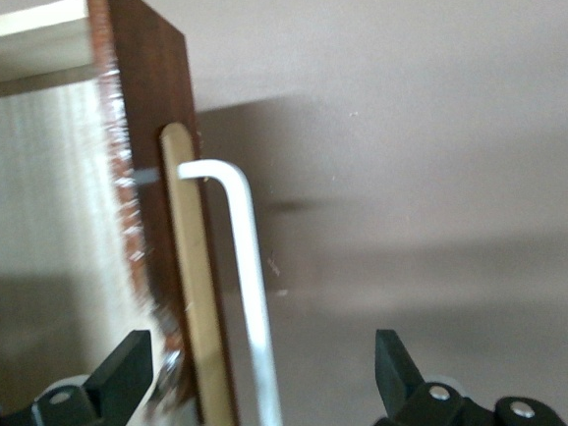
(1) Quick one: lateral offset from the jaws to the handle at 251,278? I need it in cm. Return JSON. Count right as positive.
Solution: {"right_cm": -0.6}
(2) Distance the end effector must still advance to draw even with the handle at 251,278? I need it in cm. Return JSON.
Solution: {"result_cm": 0.7}
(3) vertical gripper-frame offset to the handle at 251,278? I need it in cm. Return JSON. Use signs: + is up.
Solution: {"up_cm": 2.4}
